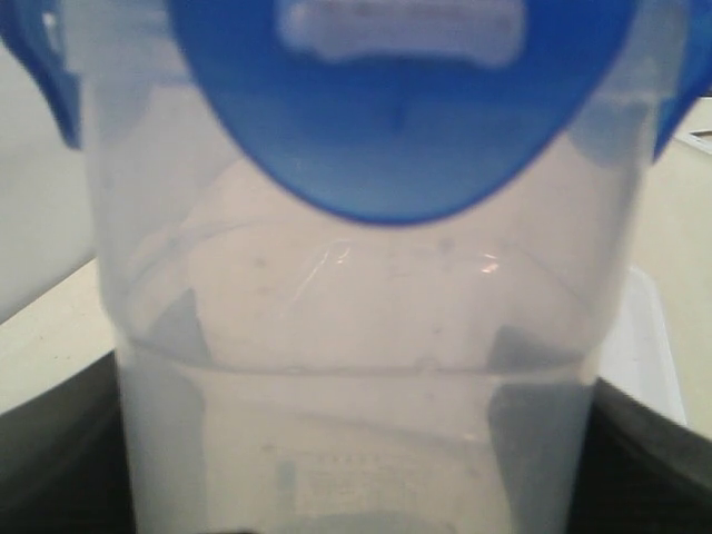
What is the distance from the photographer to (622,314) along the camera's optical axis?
1.220 ft

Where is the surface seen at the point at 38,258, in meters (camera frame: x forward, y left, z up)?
(0.468, 0.267, -0.014)

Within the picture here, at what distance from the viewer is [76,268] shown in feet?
1.671

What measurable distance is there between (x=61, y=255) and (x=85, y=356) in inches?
5.67

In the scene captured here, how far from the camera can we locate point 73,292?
1.529 feet

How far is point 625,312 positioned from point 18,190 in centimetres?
46.9

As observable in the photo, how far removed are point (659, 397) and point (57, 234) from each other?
47.4cm

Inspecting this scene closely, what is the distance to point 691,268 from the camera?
0.416m

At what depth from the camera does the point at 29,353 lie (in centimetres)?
39.5

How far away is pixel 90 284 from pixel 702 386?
0.455 metres

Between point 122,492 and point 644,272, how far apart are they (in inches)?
16.46

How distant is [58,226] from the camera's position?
486 millimetres

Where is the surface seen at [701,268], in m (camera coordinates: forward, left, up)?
(0.415, -0.260, -0.020)

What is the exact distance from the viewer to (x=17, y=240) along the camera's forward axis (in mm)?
449

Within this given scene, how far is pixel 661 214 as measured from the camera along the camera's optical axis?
19.52 inches

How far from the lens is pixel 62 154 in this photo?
1.588 feet

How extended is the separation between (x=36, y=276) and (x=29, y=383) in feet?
0.436

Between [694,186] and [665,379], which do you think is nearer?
[665,379]

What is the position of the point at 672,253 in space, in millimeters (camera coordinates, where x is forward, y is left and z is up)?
(437, -252, -9)
